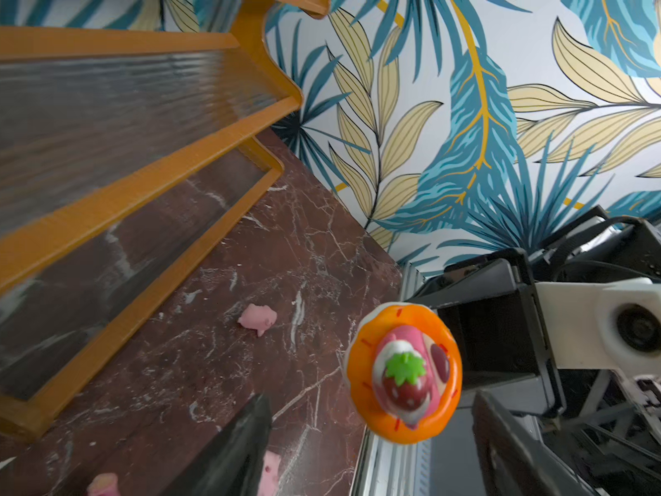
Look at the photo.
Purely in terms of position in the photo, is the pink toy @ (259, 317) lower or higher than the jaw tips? Higher
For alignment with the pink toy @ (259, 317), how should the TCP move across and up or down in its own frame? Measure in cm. Left: 14.8 cm, down: 15.9 cm
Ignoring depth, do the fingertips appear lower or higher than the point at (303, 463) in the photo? Higher
